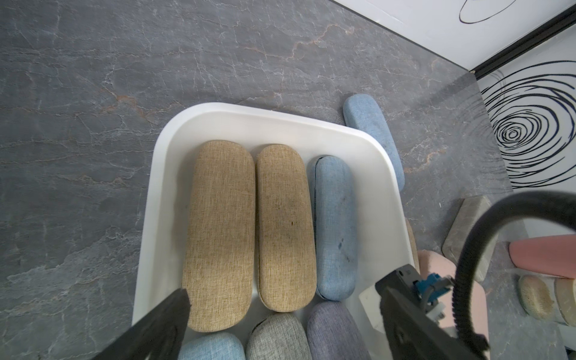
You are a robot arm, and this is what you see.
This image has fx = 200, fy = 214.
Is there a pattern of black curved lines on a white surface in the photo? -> Yes, black curved lines appear on a white surface at the upper right.
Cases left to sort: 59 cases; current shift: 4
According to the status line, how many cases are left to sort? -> 59 cases
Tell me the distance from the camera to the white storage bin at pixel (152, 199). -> Along the camera's viewing axis, the white storage bin at pixel (152, 199) is 13.6cm out.
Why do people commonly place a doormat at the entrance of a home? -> A doormat allows people to wipe dirt and moisture from their shoes before entering.
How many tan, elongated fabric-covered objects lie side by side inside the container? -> Two tan objects
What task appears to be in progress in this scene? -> Fabric-covered cases appear to be being sorted into or out of a bin.
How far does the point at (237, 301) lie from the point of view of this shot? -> Looking through the camera, the point at (237, 301) is about 17.1cm away.
